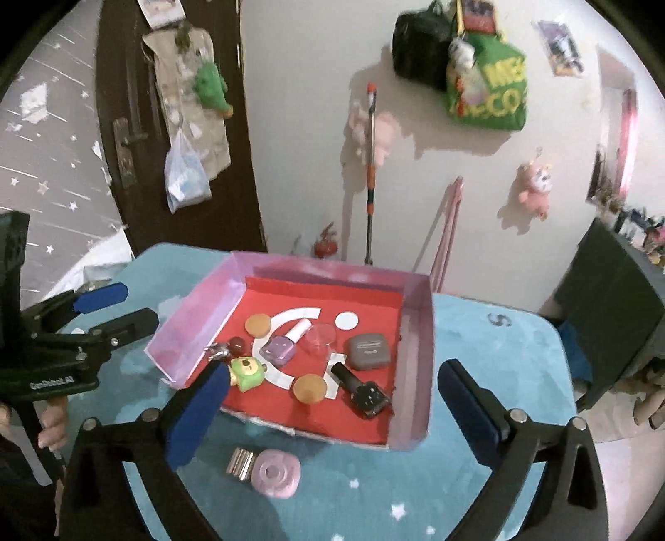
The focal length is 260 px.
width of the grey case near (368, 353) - 0.053 meters
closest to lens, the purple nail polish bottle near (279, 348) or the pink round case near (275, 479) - the pink round case
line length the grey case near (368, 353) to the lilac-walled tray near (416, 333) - 0.086 meters
